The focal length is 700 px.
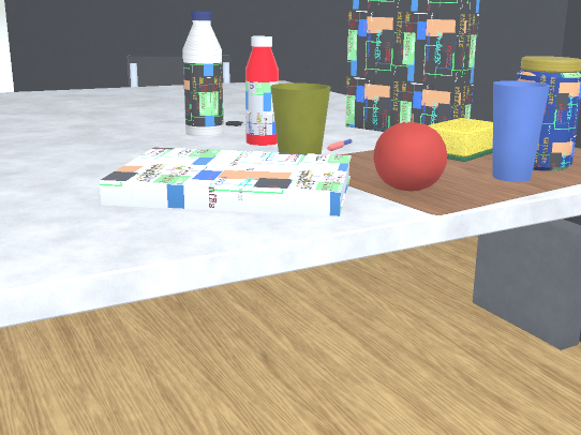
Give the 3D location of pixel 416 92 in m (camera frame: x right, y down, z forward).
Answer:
(0.195, -0.193, 1.080)

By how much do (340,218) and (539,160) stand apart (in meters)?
0.334

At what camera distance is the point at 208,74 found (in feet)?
3.454

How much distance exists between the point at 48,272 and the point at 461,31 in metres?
0.708

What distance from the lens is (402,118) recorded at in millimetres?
1105

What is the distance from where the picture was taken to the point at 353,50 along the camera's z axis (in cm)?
113.2

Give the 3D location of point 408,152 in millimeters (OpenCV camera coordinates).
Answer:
(126, -69, 740)

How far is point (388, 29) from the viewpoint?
1084mm

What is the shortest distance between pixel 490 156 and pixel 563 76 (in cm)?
15.8

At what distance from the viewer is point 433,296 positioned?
2.682 metres

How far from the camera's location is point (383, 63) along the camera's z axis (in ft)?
3.620

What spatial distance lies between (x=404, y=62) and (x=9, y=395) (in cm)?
153.9

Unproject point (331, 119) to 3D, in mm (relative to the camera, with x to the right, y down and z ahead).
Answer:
(73, -174, 1247)

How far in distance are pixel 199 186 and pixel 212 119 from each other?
394mm

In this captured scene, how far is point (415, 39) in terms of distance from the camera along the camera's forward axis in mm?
1060

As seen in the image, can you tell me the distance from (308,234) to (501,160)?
0.311 metres

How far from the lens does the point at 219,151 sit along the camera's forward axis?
0.850 metres

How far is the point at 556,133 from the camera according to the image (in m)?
0.861
